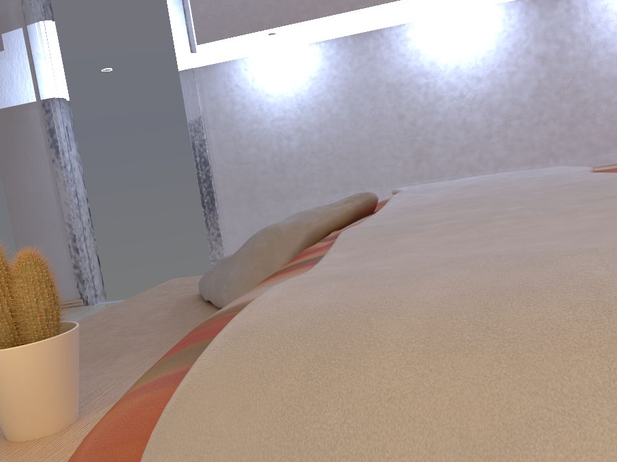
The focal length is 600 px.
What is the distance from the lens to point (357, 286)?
448 millimetres

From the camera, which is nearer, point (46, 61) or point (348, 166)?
point (348, 166)

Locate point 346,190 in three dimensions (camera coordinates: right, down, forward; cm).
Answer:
(21, -23, 336)

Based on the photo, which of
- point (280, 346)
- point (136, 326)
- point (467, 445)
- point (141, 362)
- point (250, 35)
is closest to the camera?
point (467, 445)

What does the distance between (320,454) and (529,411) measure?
106mm

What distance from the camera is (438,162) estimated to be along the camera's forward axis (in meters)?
3.23

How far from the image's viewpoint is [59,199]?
378cm

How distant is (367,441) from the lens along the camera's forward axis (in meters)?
0.31

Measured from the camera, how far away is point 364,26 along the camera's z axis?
3233mm

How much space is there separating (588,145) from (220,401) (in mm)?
3121

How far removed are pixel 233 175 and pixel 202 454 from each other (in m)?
3.23

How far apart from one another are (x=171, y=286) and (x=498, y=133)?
1.96m

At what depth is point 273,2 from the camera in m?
3.10

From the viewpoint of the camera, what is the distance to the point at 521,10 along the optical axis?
305cm

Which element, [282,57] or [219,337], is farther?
[282,57]

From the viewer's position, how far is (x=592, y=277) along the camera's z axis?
0.38 m

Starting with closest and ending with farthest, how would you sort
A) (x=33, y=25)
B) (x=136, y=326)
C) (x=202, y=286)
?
1. (x=136, y=326)
2. (x=202, y=286)
3. (x=33, y=25)

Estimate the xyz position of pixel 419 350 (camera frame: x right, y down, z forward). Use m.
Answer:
(0.06, 0.07, 0.34)

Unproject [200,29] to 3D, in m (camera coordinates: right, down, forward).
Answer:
(-0.57, -1.07, 3.21)

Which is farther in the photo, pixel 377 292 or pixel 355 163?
pixel 355 163

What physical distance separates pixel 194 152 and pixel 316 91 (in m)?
0.80

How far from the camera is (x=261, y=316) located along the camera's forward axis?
42 cm

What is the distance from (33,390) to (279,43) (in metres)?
2.86
